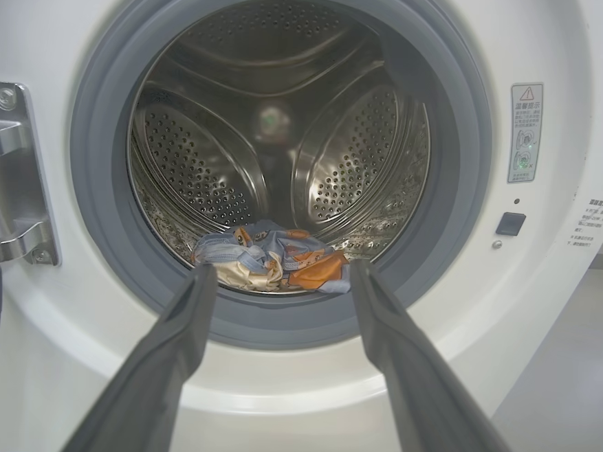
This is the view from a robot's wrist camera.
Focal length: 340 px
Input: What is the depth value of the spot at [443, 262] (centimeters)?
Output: It's about 31.0cm away.
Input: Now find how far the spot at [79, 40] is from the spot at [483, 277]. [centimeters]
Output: ~37.7cm
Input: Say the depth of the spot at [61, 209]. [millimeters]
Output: Maybe 242mm.
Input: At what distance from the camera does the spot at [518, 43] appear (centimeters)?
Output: 22.5cm or so.
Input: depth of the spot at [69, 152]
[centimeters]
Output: Approximately 22.4cm.
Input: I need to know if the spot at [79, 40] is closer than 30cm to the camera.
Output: yep
